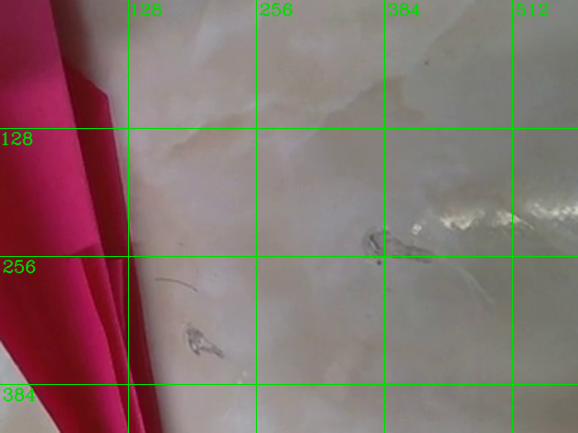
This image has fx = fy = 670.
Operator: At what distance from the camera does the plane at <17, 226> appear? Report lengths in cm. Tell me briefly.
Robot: Roughly 17 cm.
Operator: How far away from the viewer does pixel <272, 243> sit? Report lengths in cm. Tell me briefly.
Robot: 14 cm, roughly.
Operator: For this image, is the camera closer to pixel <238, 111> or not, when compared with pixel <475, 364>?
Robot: no
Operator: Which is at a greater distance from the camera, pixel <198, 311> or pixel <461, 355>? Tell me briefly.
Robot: The farther one is pixel <198, 311>.
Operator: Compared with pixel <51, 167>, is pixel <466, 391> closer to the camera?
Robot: yes
